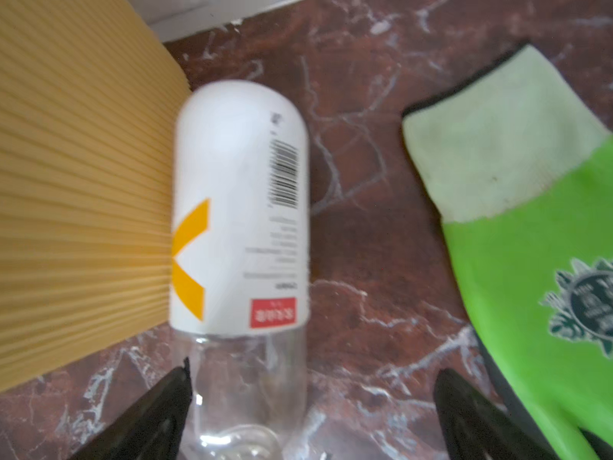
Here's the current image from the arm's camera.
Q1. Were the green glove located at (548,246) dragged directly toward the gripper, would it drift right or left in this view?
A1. left

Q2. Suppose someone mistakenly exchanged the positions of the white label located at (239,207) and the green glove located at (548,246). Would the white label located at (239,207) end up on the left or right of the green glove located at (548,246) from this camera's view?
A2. right

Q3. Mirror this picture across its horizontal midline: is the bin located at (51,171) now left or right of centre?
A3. left

